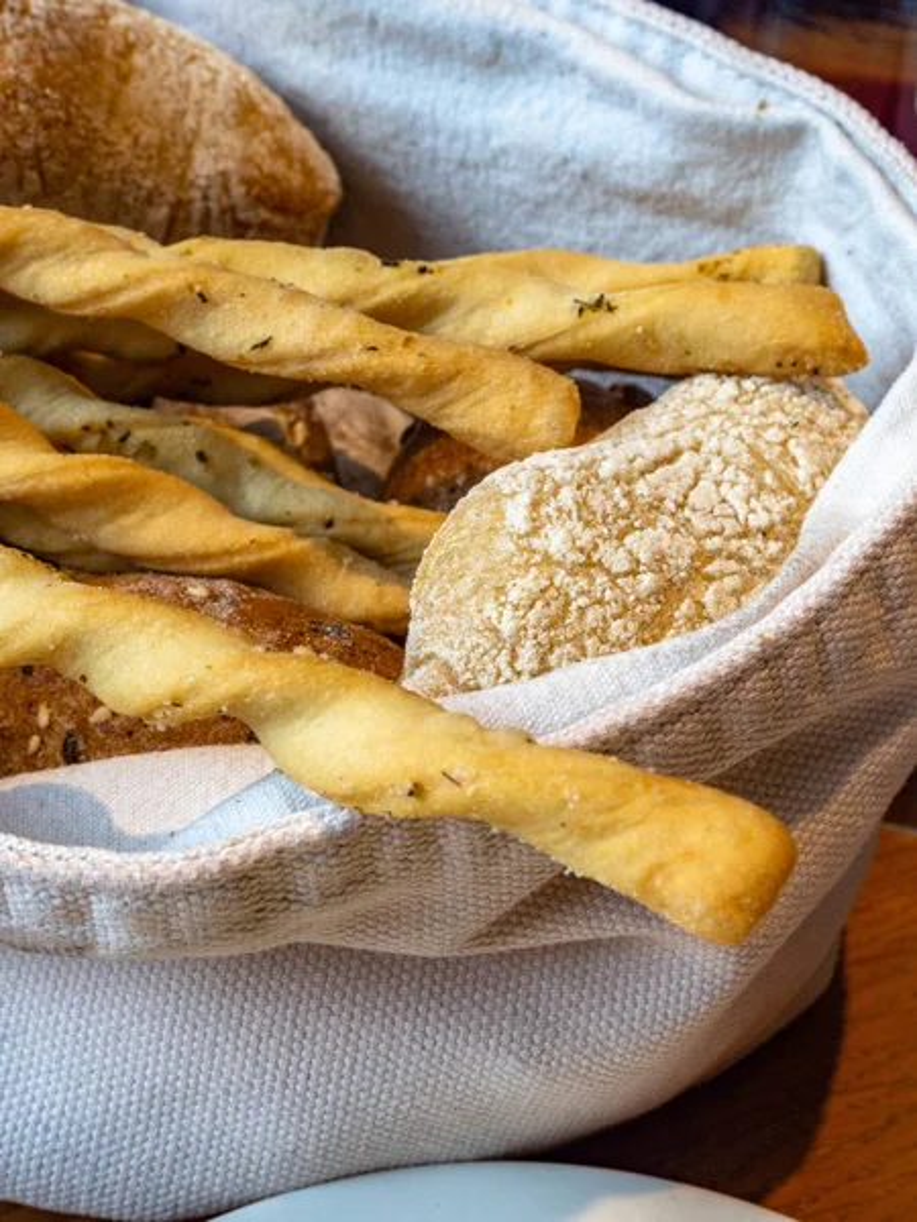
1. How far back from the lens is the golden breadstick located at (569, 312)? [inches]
around 16 in
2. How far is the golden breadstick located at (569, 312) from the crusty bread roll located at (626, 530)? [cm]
around 5 cm
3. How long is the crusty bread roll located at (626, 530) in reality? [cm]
around 9 cm
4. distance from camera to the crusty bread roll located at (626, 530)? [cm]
around 38 cm
